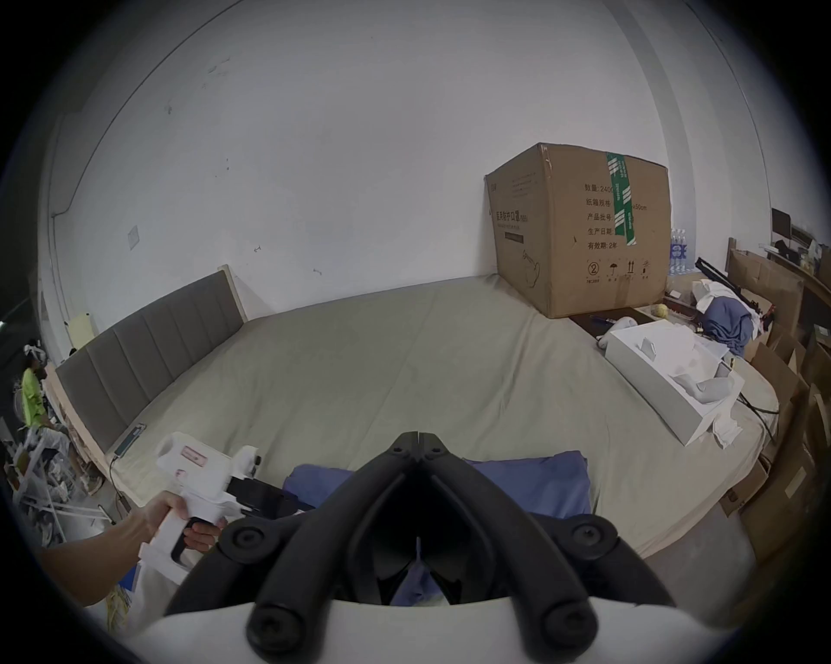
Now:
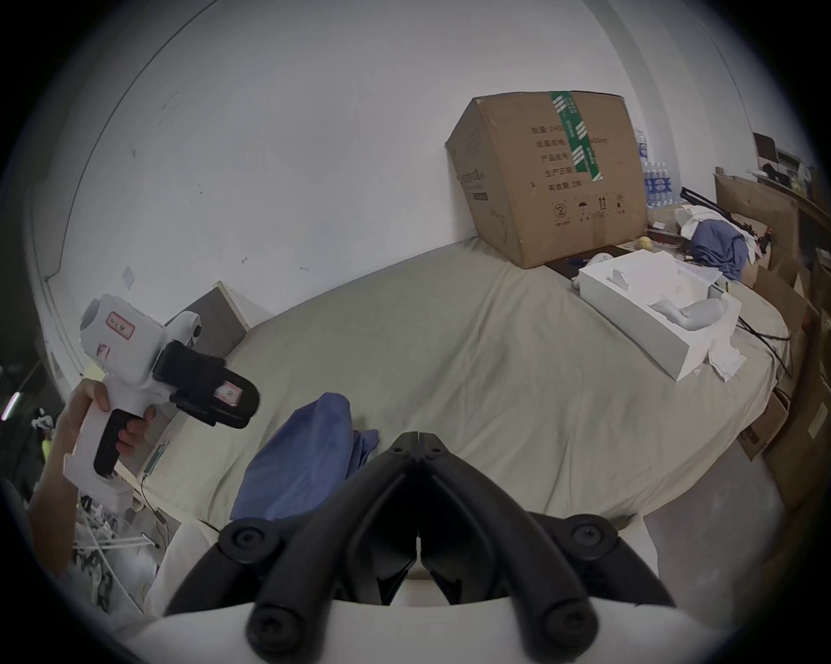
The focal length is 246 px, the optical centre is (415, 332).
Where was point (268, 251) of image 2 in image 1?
[284, 245]
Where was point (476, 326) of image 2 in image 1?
[507, 371]
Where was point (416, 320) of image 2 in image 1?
[442, 353]
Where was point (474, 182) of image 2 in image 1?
[511, 222]
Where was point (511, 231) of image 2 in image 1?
[543, 279]
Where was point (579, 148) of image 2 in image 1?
[622, 212]
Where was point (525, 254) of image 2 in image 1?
[553, 304]
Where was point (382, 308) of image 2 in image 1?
[402, 332]
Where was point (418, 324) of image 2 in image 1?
[445, 358]
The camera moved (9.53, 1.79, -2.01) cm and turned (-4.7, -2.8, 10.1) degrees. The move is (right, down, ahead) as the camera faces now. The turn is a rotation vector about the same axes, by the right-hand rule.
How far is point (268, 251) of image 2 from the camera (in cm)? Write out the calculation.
Match in image 1: (284, 245)
Lens distortion: too large to triangulate
Depth by eye ~ 118.8 cm
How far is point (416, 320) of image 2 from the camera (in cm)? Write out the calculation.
Match in image 1: (442, 353)
Lens distortion: small
Corrected for the turn = (442, 353) rotated by (4.7, 2.8, -10.1) degrees = (456, 327)
Shift in x = 456 - 416 = 40 px
Pixels from centre = 456 - 415 = 41 px
Depth = (focal length * move right - pixels from centre * move ahead) / shift = (246 * 9.53 - 41 * (-2.01)) / 40 = (2344.38 - (-82.41)) / 40 = 2426.79 / 40 = 60.7 cm
